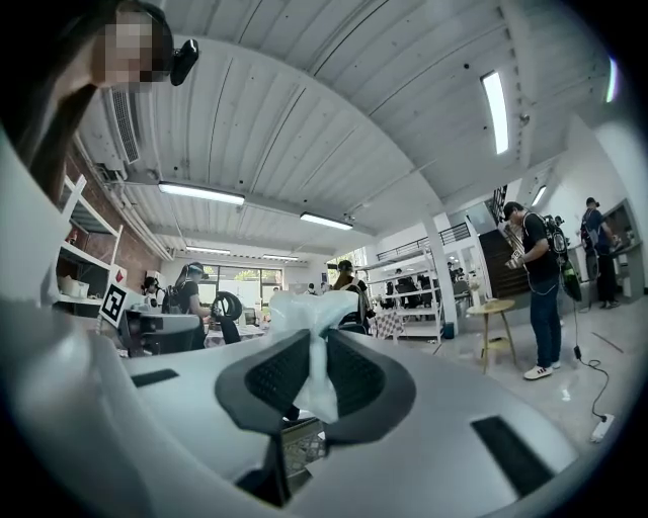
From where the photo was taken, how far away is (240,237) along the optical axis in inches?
150.76

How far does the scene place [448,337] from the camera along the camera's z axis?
221.9cm

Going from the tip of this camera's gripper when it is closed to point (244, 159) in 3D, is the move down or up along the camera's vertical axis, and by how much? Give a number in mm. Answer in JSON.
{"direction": "up", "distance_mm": 1340}

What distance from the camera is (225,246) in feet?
13.022

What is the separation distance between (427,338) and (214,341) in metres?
3.512

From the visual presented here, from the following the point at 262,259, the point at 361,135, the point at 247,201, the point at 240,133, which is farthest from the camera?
the point at 262,259

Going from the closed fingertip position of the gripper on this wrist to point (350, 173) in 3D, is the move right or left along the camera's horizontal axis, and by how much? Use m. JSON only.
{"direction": "right", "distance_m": 0.432}

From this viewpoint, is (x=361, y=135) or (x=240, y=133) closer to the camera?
(x=240, y=133)

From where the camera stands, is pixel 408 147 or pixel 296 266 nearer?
pixel 408 147

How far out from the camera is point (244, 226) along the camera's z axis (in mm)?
3335

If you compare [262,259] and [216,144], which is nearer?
[216,144]

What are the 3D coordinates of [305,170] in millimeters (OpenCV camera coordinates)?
(-263, -1250, 2059)

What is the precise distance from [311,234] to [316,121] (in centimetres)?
285.4

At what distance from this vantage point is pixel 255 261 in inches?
181.84

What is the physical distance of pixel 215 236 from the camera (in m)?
3.462

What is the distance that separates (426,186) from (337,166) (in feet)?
5.261

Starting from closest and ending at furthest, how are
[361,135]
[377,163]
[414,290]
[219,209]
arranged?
1. [361,135]
2. [377,163]
3. [219,209]
4. [414,290]

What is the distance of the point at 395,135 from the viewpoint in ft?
4.921

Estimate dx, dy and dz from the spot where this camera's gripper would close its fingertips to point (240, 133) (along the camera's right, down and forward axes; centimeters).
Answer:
(-94.6, -146.8, 124.0)

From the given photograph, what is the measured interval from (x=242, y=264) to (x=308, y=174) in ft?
11.777

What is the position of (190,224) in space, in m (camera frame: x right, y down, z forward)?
(-3.106, -0.742, 2.884)

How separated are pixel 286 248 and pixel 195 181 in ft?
9.584

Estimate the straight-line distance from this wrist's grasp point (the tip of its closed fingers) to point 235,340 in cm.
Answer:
75.7

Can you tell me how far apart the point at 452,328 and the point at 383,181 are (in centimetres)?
300.2

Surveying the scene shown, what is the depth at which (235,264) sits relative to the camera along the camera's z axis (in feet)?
14.329

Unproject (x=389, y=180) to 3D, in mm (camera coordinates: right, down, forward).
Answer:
(1116, -1271, 2310)

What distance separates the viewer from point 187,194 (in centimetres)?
157.2
